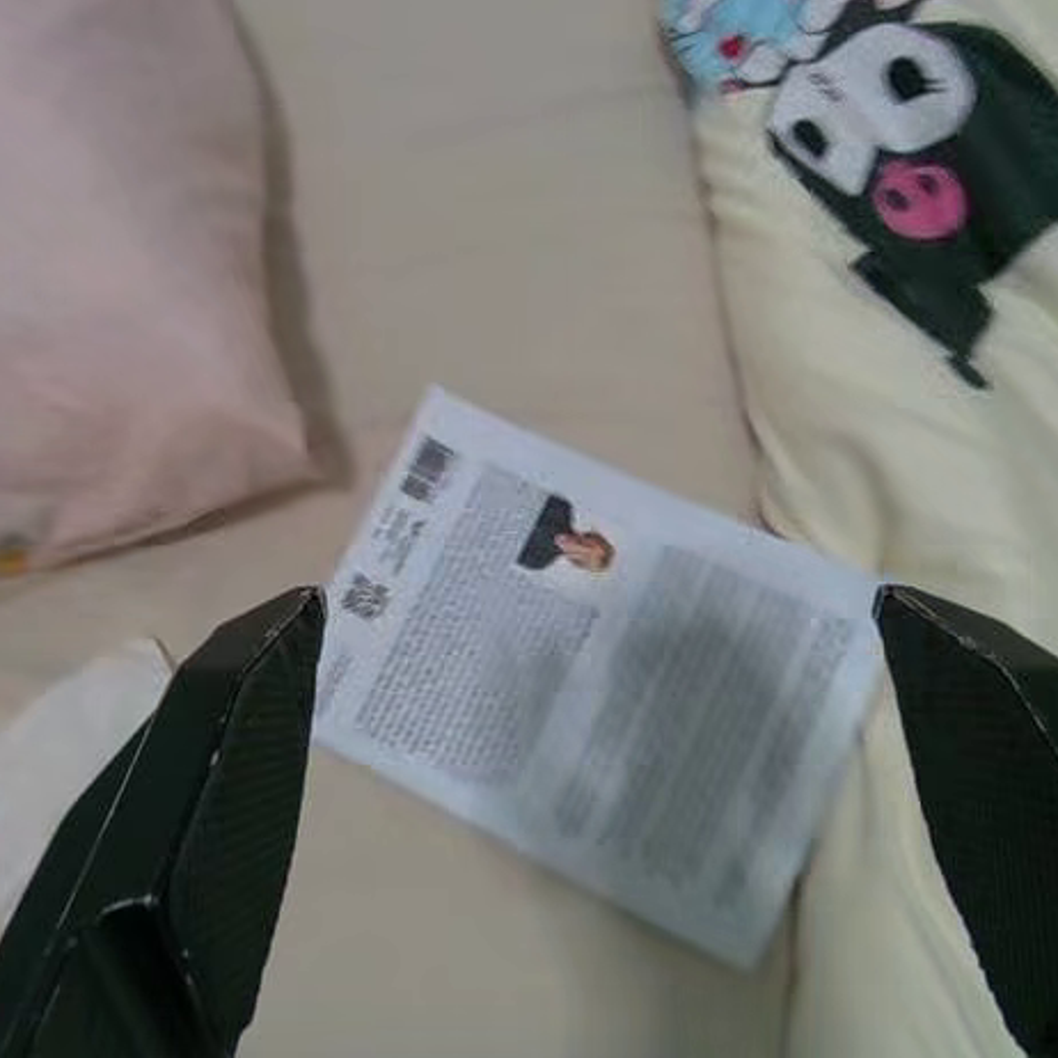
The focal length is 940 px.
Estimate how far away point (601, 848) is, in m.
0.33
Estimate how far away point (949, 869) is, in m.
0.09
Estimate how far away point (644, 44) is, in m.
0.44
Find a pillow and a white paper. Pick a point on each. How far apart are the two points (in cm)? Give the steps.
Pillow: pixel (37, 376), depth ≈ 33.5 cm
White paper: pixel (642, 715), depth ≈ 33.7 cm
Gap in the image plane ≈ 24.7 cm
Depth gap = 33.7 − 33.5 = 0.2 cm
Total distance = √(gap in the image plane² + depth gap²) = √(24.7² + 0.2²) = 24.7 cm
